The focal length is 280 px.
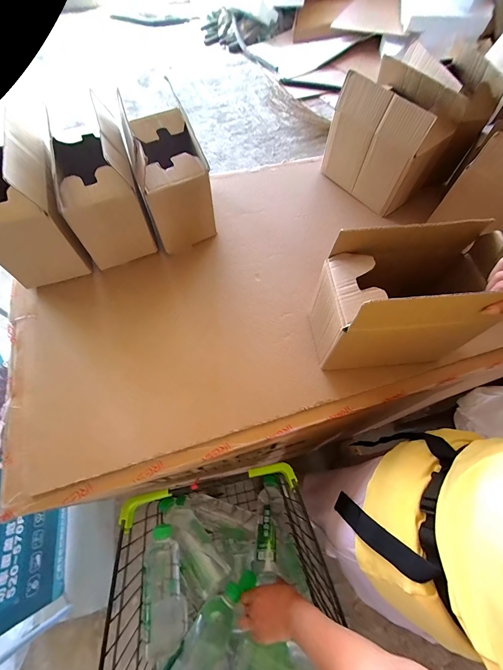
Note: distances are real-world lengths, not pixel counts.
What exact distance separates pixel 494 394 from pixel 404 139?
0.742 metres

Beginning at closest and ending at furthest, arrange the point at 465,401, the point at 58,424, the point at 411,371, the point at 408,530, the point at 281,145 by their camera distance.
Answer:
1. the point at 408,530
2. the point at 58,424
3. the point at 411,371
4. the point at 465,401
5. the point at 281,145

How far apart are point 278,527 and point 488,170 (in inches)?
34.35

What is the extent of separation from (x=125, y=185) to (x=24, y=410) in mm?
418

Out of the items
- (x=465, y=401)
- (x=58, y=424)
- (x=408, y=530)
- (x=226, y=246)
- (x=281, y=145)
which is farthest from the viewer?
(x=281, y=145)

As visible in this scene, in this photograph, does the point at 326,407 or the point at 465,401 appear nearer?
the point at 326,407

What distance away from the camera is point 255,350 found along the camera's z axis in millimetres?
560

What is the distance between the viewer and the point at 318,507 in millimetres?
603

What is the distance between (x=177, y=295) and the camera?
0.604m

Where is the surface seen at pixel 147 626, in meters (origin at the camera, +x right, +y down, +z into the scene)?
(-0.181, 0.506, 0.481)

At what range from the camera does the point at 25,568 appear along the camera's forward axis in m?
0.772

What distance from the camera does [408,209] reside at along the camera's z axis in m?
0.779

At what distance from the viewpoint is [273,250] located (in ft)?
2.142

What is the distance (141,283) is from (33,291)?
0.715 ft

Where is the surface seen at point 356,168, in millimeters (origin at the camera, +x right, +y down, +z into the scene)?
(267, -422, 703)

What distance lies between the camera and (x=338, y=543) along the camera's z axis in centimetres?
44.8

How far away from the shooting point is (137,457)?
17.38 inches

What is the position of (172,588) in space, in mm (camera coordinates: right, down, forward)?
(-155, 495, 540)

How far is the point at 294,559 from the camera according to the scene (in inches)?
25.17

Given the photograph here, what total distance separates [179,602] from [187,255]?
71.2cm

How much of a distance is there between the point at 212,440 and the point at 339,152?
73.9cm

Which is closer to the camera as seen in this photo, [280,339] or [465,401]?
[280,339]

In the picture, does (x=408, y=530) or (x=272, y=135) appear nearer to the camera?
(x=408, y=530)
